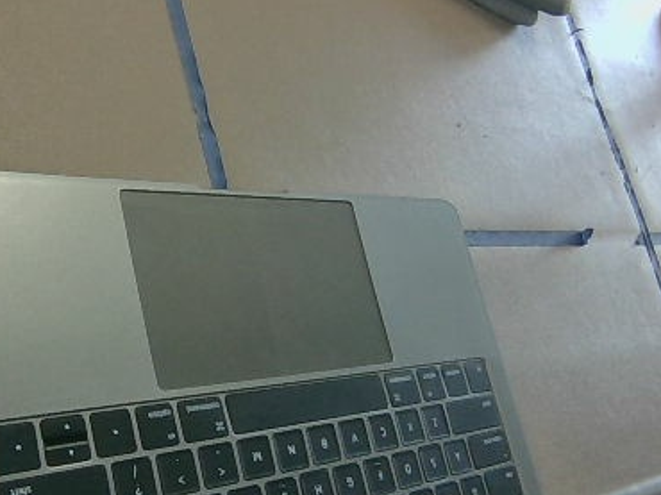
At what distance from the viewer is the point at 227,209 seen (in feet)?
1.225

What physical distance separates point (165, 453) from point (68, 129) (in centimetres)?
13.9

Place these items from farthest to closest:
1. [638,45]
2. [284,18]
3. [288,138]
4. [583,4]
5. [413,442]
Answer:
[638,45] > [583,4] > [284,18] > [288,138] > [413,442]

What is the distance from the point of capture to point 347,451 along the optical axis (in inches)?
14.48

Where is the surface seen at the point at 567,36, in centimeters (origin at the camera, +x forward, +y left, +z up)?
(69.1, -18.4, 16.5)

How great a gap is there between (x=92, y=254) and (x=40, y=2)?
118 mm

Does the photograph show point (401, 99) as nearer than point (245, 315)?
No

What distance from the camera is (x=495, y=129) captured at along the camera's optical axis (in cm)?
56.7

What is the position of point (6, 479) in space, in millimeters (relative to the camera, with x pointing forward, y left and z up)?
(264, 108, -77)

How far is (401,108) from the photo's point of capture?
0.504m

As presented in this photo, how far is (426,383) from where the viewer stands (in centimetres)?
41.9

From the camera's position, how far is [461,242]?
483 millimetres

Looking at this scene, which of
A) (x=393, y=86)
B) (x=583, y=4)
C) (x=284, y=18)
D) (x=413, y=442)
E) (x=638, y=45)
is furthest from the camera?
(x=638, y=45)

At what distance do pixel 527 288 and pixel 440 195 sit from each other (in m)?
0.084

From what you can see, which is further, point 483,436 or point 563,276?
point 563,276

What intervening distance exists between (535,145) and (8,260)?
0.403m

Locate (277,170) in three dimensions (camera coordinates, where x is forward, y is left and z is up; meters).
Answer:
(0.414, 0.026, 0.038)

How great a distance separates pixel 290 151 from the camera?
0.426 metres

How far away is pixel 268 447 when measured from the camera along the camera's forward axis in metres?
0.340

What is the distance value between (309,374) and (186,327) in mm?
65

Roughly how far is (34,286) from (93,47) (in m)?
0.123

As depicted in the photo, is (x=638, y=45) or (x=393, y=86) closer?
(x=393, y=86)

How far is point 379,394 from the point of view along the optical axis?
39.4cm
